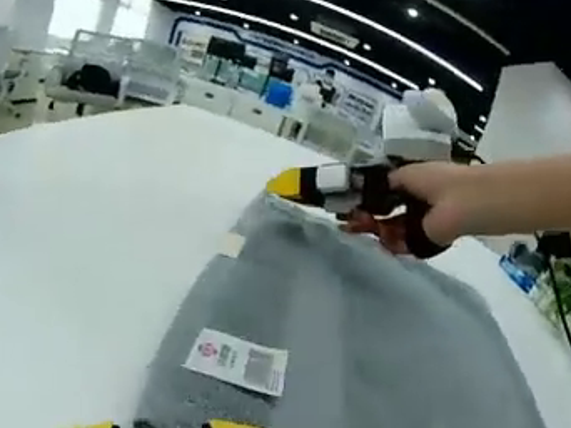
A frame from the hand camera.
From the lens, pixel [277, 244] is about 32cm away.
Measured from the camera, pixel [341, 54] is 603cm away.
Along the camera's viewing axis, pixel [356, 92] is 620cm out.
